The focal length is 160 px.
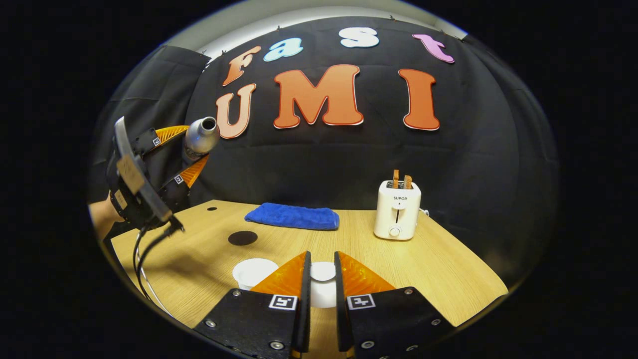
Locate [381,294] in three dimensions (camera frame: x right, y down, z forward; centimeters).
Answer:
(3.5, 7.4, 6.7)

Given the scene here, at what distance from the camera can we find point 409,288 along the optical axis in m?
0.065

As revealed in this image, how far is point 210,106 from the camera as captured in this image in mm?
719

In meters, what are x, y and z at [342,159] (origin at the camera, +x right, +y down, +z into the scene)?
(0.083, -0.102, 0.599)

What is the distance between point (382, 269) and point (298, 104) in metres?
0.691

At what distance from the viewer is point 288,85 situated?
573 millimetres

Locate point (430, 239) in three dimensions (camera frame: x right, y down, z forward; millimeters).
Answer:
(313, 182, 350)

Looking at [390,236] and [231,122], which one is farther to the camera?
[231,122]

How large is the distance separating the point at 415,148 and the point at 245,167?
0.760m

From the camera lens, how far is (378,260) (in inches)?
12.28

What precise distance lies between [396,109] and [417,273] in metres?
0.575

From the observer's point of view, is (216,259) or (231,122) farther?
(231,122)

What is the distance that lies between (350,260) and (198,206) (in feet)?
3.149

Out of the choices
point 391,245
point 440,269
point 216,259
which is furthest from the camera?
point 391,245

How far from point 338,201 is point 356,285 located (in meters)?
0.565

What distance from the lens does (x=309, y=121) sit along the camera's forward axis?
1.939 ft

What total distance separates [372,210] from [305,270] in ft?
1.854

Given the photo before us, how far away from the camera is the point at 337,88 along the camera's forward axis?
52.0 cm

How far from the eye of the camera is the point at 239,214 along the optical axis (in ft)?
2.086

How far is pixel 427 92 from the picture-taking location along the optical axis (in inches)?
15.86

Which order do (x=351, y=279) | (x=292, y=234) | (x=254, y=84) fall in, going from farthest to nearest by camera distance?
(x=254, y=84)
(x=292, y=234)
(x=351, y=279)

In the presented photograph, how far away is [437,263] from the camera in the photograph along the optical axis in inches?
9.62

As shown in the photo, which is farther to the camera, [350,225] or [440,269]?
[350,225]
